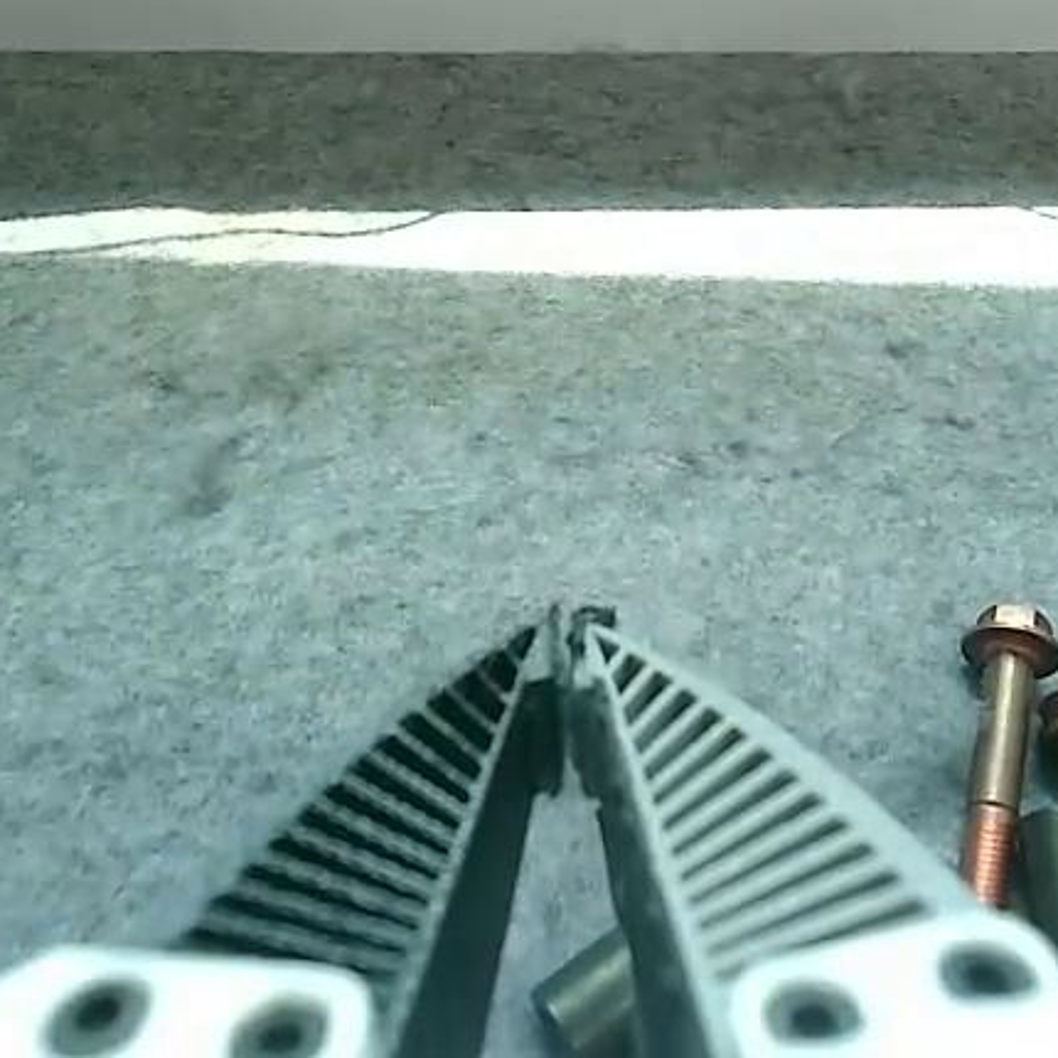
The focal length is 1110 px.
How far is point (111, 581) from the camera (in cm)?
25.2
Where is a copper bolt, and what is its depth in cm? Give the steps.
Pixel: (1012, 645)
Opposite edges: (1010, 860), (1013, 604)
Size in the image = sqrt((1013 - 1010)^2 + (860 - 604)^2) = 256 px
True size: about 5.3 cm
Distance = focal length * true size / size in the image = 1110 * 5.3 / 256 = 23.0 cm
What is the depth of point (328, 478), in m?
0.275
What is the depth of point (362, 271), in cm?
33.2
